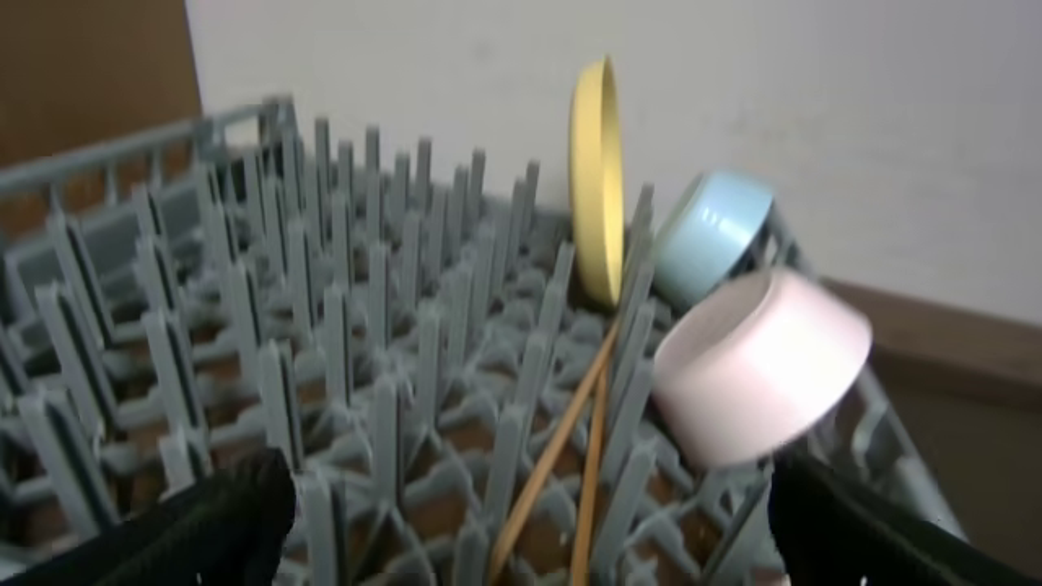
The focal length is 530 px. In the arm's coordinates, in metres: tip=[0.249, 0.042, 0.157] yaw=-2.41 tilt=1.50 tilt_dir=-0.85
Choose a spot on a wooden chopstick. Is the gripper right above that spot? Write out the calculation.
Wooden chopstick: pixel (526, 502)
Going straight down, the gripper lands: below the image
Error right in the image ≈ 0.022 m
Error up in the image ≈ 0.100 m
Image right, in the arm's axes = (cos(yaw), sin(yaw)) = (cos(-2.41), sin(-2.41)) = (-0.744, -0.668)
Image up, in the arm's axes = (-sin(yaw), cos(yaw)) = (0.668, -0.744)
Move = error right · image right + error up · image up = 0.022 · (-0.744, -0.668) + 0.100 · (0.668, -0.744) = (0.050, -0.089) m
Goal = tip + move = (0.249, 0.042) + (0.050, -0.089) = (0.299, -0.047) m
Length of the move = √(0.050² + (-0.089)²) = 0.102 m
Lined up (within 0.02 m)? 0.102 ≥ 0.02, so no
